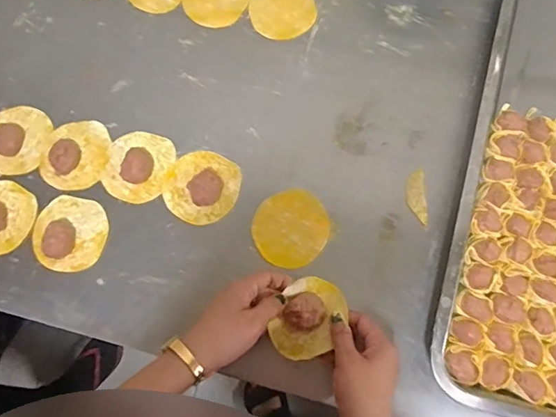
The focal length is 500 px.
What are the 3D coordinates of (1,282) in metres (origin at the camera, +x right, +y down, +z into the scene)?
(-0.294, 0.078, 0.549)

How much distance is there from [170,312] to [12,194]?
22.8 cm

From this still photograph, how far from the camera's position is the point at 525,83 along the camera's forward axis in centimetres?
82.0

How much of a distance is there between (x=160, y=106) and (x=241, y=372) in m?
0.311

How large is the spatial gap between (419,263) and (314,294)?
0.390 ft

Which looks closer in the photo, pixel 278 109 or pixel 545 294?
pixel 545 294

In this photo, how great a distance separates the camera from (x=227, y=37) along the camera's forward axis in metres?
0.598

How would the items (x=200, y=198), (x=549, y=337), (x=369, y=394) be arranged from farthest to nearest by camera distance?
(x=200, y=198) > (x=549, y=337) > (x=369, y=394)

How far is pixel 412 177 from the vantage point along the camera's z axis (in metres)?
0.546

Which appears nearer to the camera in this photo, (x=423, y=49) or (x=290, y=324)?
(x=290, y=324)

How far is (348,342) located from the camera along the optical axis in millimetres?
457

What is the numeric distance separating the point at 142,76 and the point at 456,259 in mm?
408

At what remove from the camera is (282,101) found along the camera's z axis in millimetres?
576

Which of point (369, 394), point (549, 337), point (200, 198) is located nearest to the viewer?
point (369, 394)

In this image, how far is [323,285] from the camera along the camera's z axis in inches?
19.91

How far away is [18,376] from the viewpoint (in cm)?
124.7

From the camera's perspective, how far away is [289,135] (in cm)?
56.9

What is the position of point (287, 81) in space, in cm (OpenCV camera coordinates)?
(1.1, -15.1, 58.1)

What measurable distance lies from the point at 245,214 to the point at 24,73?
0.328 metres

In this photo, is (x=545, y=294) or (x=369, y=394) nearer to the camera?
(x=369, y=394)

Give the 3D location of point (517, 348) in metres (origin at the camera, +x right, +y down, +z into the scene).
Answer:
(0.226, 0.131, 0.469)

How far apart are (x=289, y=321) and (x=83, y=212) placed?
259mm

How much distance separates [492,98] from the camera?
1.674 ft
